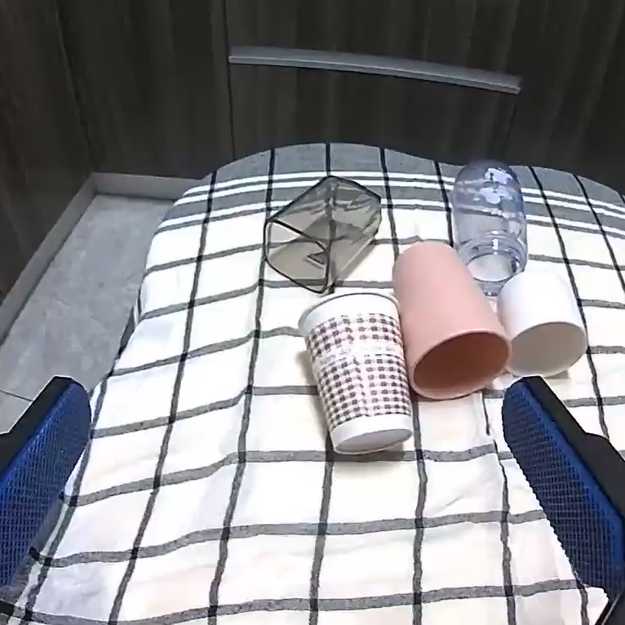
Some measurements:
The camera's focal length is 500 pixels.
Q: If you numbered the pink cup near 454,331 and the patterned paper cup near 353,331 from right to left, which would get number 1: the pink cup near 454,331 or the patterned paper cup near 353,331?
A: The pink cup.
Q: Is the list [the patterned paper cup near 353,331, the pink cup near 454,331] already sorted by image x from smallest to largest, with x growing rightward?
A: Yes.
